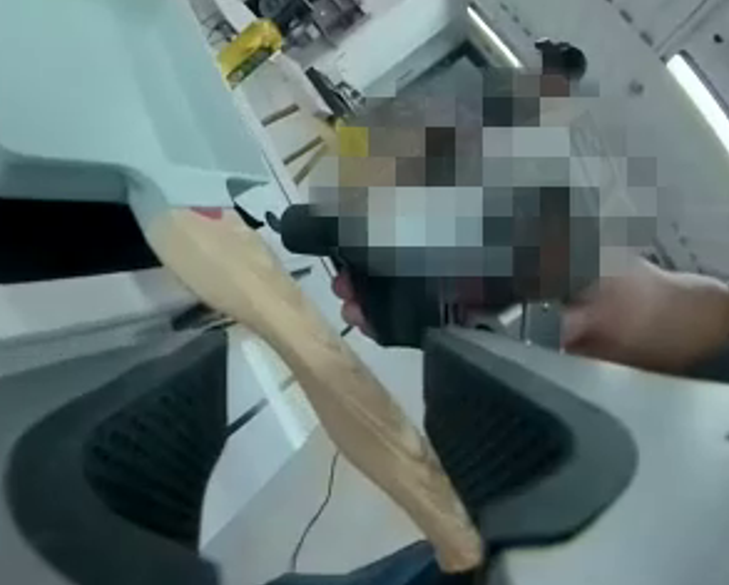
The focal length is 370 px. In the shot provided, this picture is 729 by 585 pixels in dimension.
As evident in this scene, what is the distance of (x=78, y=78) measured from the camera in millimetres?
145

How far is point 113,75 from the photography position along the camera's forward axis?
16.9 centimetres

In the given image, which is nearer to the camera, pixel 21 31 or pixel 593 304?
pixel 21 31

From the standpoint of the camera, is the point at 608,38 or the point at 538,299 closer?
the point at 538,299

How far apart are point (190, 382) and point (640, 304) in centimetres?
25.9

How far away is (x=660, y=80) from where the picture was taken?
2361mm

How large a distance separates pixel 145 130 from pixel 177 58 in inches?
2.86

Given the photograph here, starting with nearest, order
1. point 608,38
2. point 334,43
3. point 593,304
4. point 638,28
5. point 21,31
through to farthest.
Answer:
1. point 21,31
2. point 593,304
3. point 638,28
4. point 608,38
5. point 334,43

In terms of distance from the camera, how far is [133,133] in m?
0.177

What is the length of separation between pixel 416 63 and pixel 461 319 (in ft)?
16.527

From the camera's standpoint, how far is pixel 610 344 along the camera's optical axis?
236 millimetres

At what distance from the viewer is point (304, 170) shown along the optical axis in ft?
4.624

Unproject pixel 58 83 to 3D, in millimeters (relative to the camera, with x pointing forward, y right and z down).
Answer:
(133, -157, -94)

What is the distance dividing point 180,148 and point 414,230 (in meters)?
0.163

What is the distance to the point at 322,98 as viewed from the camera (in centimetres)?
124.7

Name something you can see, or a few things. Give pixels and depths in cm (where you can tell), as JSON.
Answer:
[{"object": "pan", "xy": [85, 80], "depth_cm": 15.0}, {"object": "handle", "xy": [309, 379]}]

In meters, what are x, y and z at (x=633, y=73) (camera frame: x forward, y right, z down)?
(2.638, 2.509, -1.731)

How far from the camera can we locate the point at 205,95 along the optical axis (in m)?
0.212
